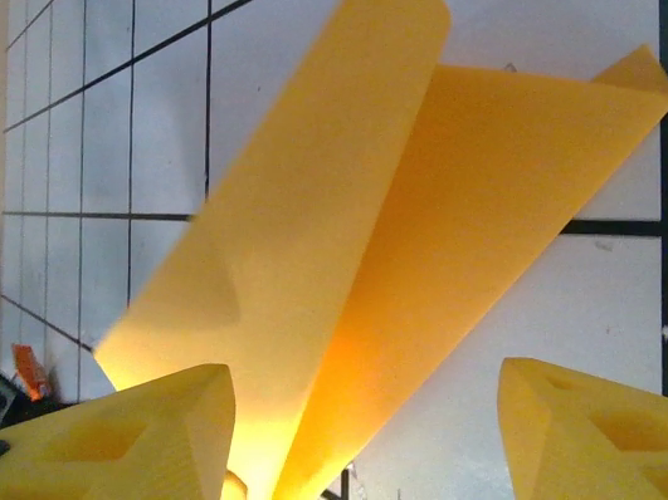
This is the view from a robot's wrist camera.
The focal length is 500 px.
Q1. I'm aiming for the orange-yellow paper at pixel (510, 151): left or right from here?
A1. right

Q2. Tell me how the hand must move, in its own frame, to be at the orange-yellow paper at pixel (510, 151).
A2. 3.8 cm to the right / 2.8 cm up / 5.0 cm forward

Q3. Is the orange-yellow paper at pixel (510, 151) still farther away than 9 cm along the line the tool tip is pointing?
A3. no

